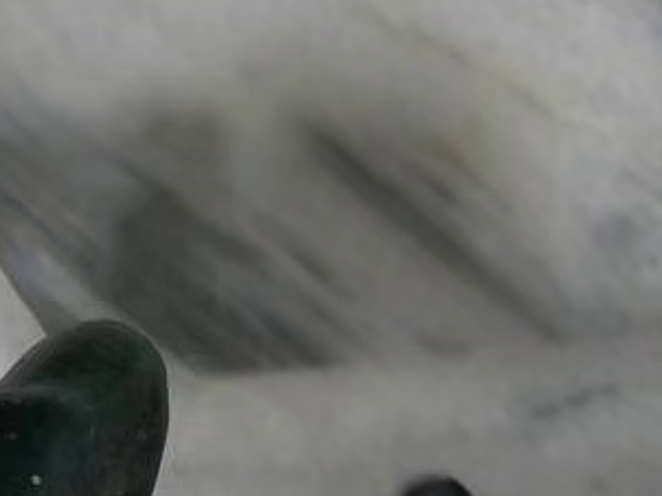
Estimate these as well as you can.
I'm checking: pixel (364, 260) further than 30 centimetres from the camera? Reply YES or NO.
YES
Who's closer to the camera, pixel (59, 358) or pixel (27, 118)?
Pixel (59, 358)
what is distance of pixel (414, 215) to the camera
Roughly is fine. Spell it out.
Sixty-six centimetres
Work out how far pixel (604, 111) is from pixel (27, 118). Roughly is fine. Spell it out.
Forty-four centimetres
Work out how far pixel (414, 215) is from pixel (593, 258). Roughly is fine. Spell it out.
Fourteen centimetres
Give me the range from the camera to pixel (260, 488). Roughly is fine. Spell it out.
Sixty-three centimetres
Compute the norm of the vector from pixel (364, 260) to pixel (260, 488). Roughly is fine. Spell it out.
Eighteen centimetres
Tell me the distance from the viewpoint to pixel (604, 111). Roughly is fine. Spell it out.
Sixty-seven centimetres
